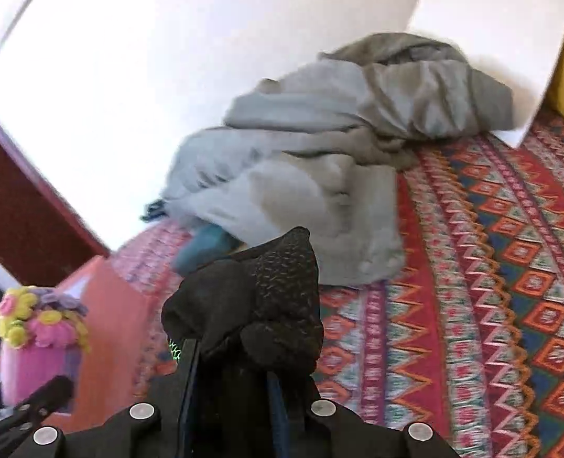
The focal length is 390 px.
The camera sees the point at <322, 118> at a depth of 0.566 m.
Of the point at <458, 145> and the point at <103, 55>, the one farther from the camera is the point at <103, 55>.
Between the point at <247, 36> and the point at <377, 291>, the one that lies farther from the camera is the point at <247, 36>.
